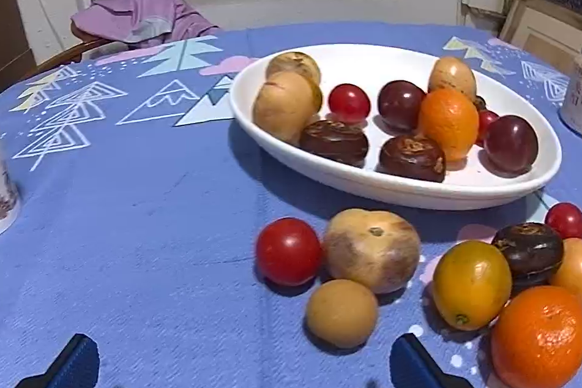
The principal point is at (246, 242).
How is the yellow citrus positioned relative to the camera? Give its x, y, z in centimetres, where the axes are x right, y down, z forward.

(9.1, 1.9, 12.9)

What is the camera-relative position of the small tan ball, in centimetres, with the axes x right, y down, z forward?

(3.8, 2.9, 13.8)

